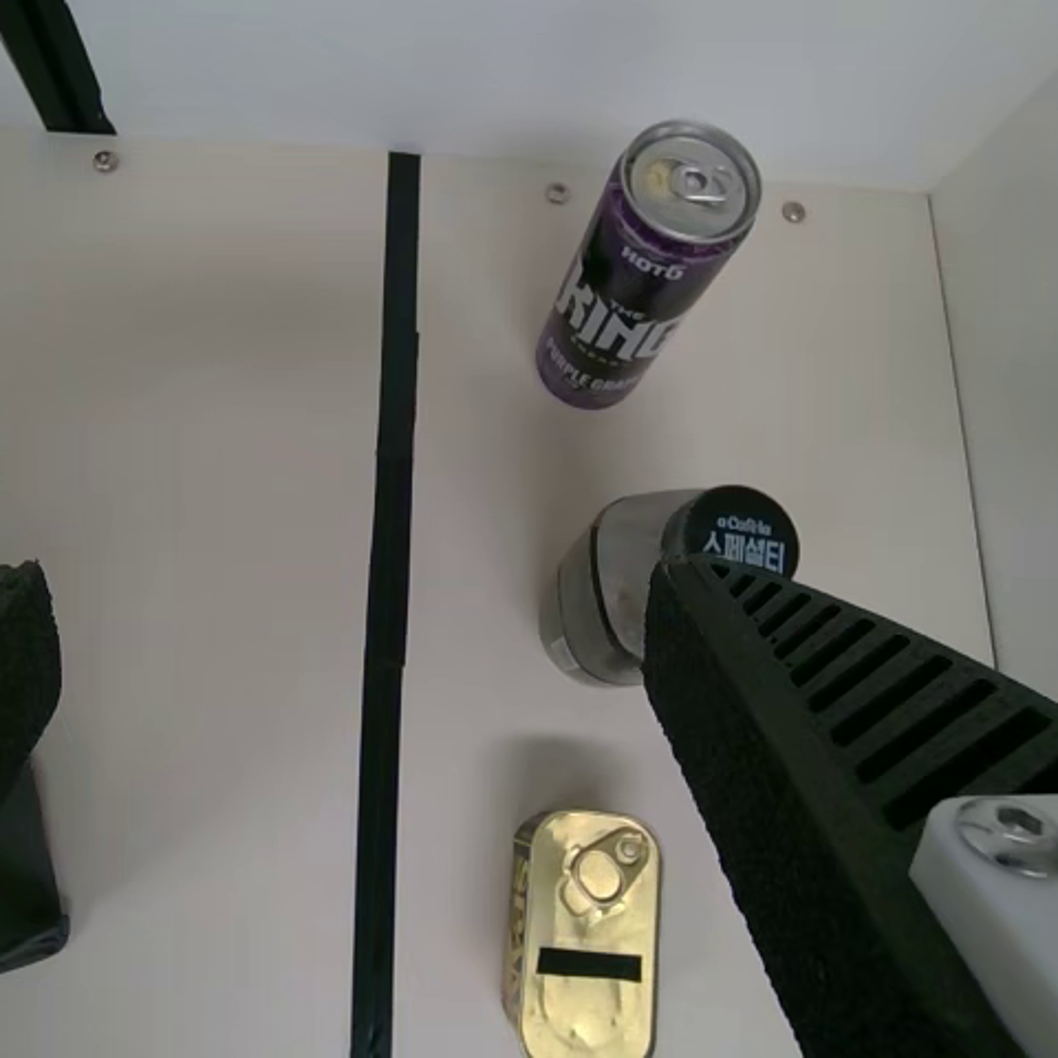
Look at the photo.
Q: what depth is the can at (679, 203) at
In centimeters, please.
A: The camera is 32.1 cm from the can at (679, 203).
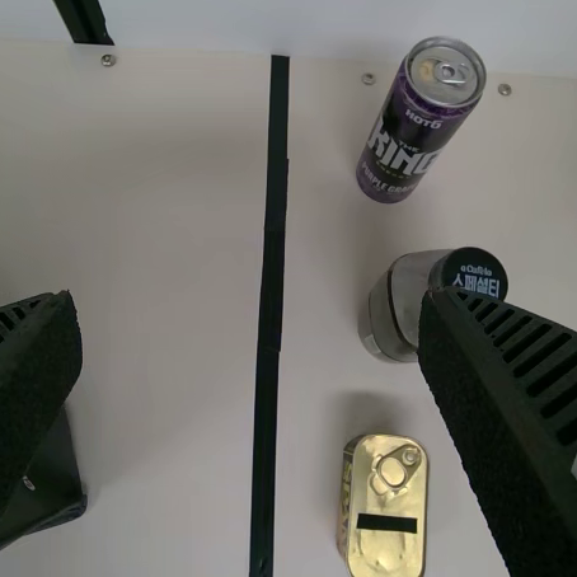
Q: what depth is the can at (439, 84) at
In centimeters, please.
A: The camera is 32.2 cm from the can at (439, 84).
